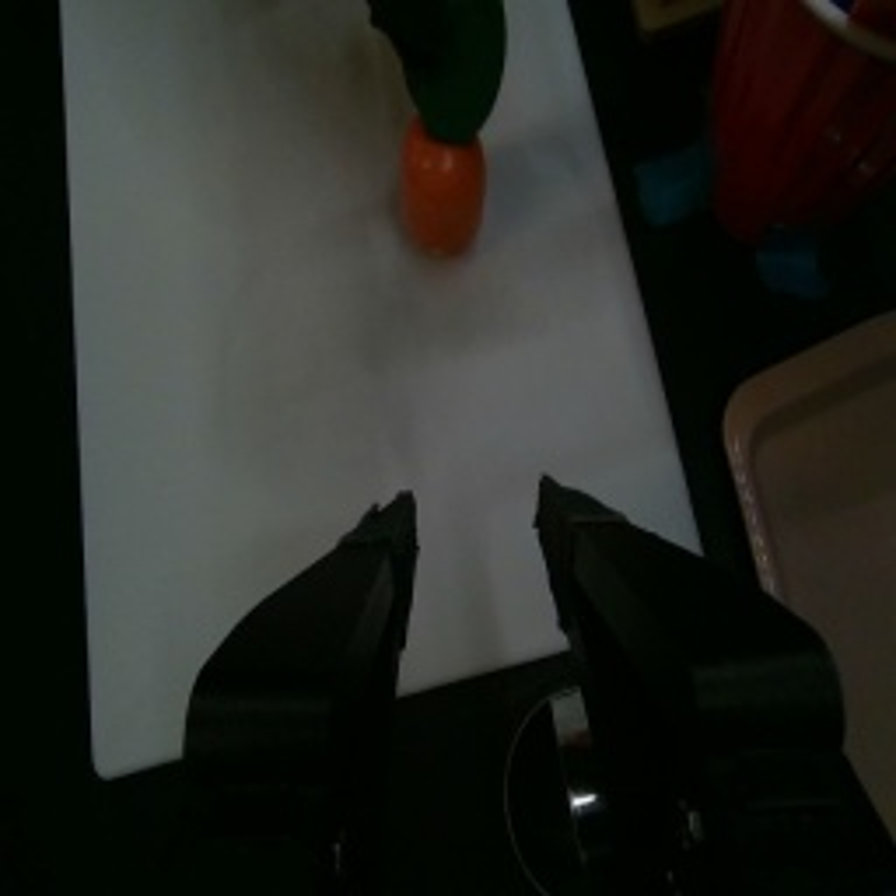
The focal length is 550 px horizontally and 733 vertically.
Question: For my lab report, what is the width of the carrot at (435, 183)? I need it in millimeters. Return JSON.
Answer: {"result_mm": 37}

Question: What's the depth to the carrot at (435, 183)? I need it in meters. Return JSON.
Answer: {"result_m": 0.232}

